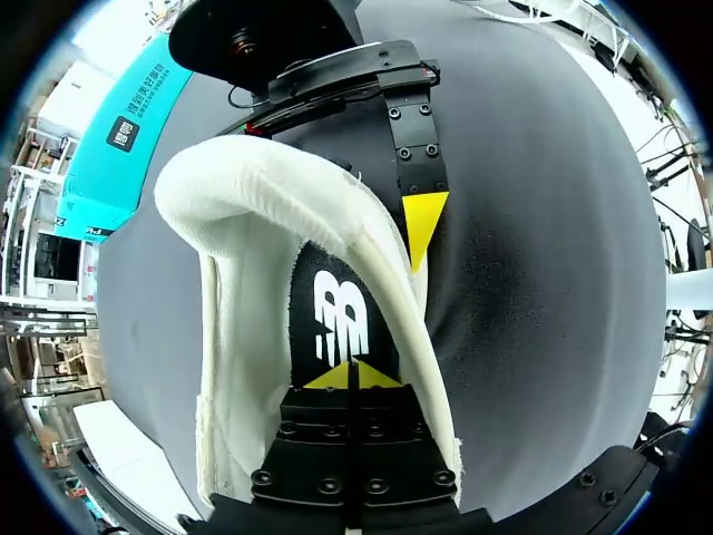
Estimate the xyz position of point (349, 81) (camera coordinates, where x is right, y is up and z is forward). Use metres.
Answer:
(-0.002, 0.087, 0.081)

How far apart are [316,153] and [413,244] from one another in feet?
0.371

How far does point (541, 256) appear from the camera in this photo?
0.116 meters

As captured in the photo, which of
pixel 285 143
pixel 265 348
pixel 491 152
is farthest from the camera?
pixel 285 143

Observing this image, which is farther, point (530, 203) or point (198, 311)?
point (198, 311)

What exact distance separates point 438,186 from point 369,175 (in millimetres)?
73

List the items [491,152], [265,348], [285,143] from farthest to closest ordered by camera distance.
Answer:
1. [285,143]
2. [491,152]
3. [265,348]

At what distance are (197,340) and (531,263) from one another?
0.275 m

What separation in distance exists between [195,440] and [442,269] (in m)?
0.322

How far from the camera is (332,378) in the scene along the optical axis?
0.094 metres

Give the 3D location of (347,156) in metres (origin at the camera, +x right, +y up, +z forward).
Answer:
(-0.005, 0.083, 0.154)

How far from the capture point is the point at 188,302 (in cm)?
18.5

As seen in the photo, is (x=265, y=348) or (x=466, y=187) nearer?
(x=265, y=348)

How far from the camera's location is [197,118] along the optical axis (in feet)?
0.719

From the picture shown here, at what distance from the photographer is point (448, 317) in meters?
0.130

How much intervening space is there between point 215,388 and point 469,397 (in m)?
0.140

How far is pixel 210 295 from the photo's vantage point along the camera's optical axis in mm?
71

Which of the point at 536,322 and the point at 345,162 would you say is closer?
the point at 536,322

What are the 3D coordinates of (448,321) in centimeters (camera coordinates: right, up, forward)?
(5.5, -2.9, 12.9)

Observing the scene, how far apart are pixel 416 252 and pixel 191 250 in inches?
8.14

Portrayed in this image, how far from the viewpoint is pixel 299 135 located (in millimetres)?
167

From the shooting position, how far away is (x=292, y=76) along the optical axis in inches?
3.27

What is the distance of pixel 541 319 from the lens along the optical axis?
0.371 feet
